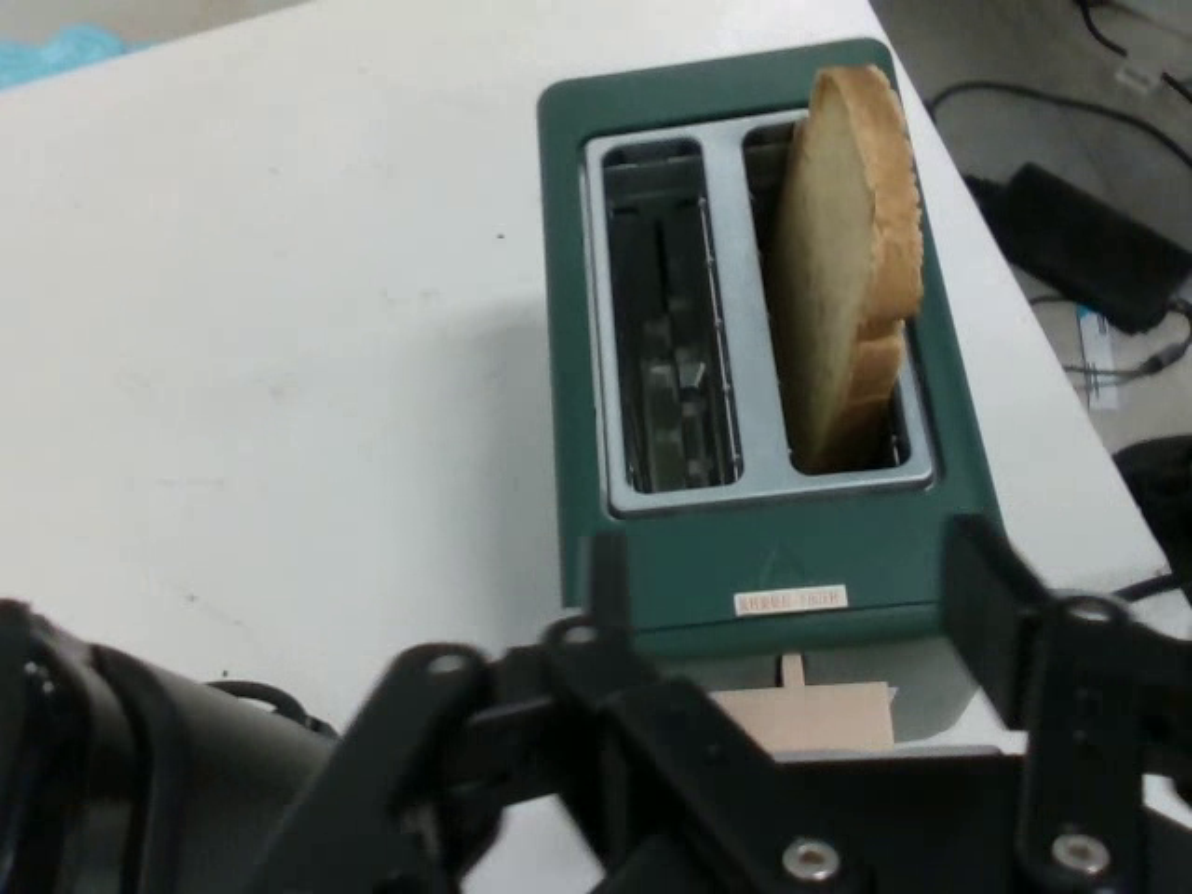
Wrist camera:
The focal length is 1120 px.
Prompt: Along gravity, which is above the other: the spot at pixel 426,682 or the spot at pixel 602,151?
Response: the spot at pixel 426,682

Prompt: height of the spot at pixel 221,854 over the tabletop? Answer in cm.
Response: 17.2 cm

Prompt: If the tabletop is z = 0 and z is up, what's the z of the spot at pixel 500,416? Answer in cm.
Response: 0.0 cm

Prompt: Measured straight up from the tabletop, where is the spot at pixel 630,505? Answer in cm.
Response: 16.3 cm

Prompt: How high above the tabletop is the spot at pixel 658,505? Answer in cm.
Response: 16.3 cm

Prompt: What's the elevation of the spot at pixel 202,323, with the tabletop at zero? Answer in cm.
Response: 0.0 cm

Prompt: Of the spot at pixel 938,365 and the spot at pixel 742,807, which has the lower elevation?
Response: the spot at pixel 938,365

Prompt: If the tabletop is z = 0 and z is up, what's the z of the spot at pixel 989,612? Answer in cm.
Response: 29.7 cm

